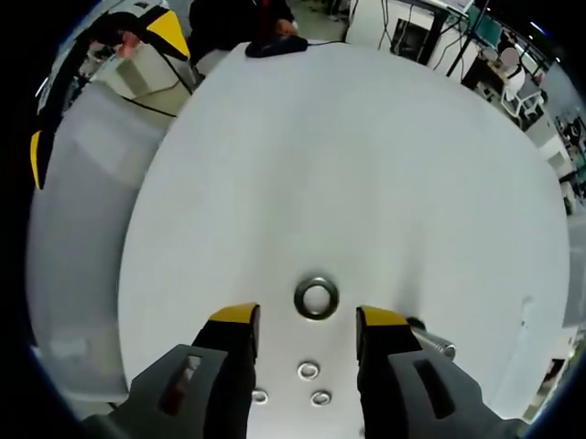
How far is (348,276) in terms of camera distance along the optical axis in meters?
0.15

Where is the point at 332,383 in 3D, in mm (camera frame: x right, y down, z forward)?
(28, 136, 122)

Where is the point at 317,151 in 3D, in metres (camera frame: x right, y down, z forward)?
(0.017, -0.069, 0.177)

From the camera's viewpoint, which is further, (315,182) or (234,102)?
(234,102)

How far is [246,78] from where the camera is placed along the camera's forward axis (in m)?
0.22

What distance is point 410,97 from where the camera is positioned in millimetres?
201

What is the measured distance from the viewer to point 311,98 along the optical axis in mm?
198

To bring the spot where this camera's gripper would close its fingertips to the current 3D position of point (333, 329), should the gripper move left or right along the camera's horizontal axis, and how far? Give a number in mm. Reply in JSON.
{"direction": "right", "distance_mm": 23}

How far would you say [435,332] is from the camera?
128 mm

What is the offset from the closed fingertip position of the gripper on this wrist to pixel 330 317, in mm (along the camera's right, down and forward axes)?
(21, 12, 13)

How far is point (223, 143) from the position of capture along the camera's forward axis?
185 mm

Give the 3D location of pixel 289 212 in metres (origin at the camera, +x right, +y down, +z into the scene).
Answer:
(-0.008, -0.009, 0.162)

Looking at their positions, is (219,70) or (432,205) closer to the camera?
(432,205)

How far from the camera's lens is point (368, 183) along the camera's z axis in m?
0.17

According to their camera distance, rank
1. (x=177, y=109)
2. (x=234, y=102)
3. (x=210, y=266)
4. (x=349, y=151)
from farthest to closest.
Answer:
(x=177, y=109) → (x=234, y=102) → (x=349, y=151) → (x=210, y=266)

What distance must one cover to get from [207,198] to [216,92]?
0.17 m

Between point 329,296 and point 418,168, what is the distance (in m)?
0.15

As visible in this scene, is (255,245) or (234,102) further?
(234,102)

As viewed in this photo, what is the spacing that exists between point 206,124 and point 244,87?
7.8 centimetres

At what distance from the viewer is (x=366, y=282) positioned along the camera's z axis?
0.475 feet

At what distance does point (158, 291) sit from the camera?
0.482 feet

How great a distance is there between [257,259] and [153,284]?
0.12 m

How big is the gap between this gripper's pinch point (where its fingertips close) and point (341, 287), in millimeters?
37

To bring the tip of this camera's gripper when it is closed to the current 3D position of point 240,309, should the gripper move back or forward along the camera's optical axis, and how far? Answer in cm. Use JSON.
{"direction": "back", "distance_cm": 3.4}

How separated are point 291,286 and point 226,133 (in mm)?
173

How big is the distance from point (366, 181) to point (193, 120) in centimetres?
22.3

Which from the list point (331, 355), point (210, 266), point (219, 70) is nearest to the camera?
point (331, 355)
